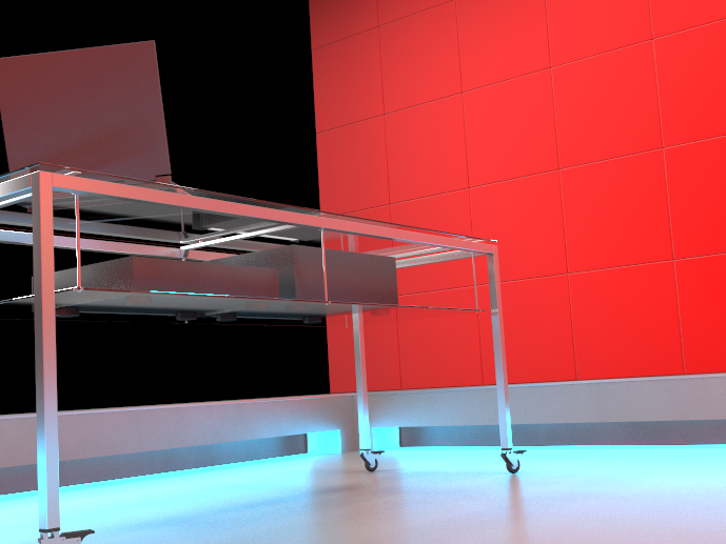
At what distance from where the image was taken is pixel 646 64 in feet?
13.9

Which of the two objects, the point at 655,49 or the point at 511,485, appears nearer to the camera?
the point at 511,485

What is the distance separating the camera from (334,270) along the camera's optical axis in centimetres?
243

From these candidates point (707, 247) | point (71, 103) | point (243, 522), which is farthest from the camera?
point (707, 247)

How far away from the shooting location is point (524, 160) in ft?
15.0

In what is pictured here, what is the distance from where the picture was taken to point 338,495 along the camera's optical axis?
2436mm

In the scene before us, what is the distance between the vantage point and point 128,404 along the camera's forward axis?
4.13 m

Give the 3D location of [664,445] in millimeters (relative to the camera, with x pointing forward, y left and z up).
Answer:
(3432, -1106, -639)

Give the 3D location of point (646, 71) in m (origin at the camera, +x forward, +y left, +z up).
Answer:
(4.22, -1.27, 0.90)

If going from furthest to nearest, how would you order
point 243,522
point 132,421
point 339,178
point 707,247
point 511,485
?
point 339,178 > point 707,247 > point 132,421 > point 511,485 > point 243,522

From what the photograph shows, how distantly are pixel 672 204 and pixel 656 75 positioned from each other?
1.94 feet

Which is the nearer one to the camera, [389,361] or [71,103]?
[71,103]

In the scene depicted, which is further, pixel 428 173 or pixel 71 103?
pixel 428 173

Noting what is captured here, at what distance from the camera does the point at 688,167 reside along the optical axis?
160 inches

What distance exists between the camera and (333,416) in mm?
4001

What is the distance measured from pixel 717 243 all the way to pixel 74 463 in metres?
2.73

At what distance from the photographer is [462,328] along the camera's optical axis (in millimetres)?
4731

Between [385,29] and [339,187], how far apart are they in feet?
2.95

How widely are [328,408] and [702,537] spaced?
2.55 metres

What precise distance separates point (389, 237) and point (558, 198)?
7.42 ft

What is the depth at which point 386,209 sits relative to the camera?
507 centimetres

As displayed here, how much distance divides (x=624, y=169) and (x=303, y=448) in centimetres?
191

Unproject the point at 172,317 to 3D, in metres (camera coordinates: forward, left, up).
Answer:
(2.30, 0.47, -0.11)
